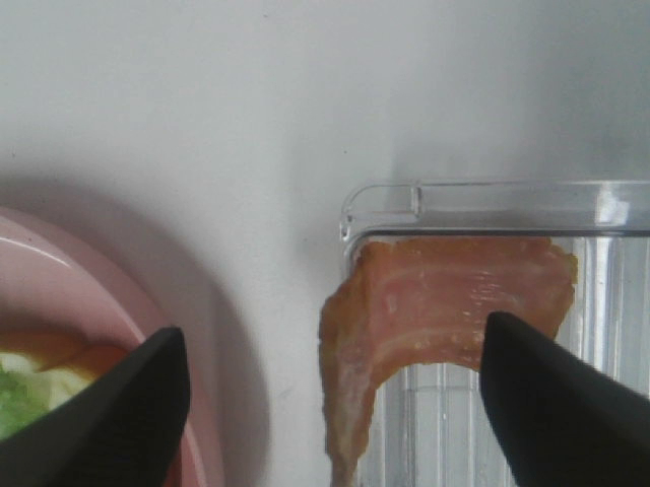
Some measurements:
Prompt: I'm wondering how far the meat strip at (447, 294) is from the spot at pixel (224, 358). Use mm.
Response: approximately 90 mm

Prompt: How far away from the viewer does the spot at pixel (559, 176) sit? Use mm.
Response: approximately 173 mm

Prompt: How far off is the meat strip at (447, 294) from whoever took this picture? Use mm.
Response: approximately 173 mm

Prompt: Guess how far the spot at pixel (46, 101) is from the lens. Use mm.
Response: approximately 197 mm

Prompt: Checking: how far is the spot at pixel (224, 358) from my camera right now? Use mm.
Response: approximately 201 mm

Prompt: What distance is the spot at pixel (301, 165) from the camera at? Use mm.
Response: approximately 185 mm

